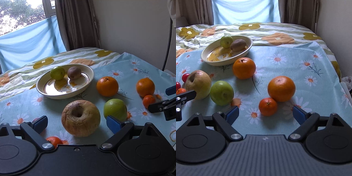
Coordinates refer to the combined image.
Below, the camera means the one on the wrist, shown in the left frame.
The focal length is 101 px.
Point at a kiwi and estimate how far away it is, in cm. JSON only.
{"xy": [74, 72], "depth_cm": 33.9}
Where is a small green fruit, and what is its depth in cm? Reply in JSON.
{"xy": [57, 73], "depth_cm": 34.8}
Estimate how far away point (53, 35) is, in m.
1.40
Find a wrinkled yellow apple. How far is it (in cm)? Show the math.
Position in the image: (81, 118)
Edge pixels: (61, 118), (100, 118)
Size in pixels = 100 - 61 = 39 px
True size ~ 6.9 cm
Depth = focal length * true size / size in pixels = 101 * 6.9 / 39 = 17.9 cm
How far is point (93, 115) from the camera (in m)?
0.17
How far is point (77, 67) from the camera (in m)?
0.36
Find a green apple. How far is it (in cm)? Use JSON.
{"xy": [115, 109], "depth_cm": 18.3}
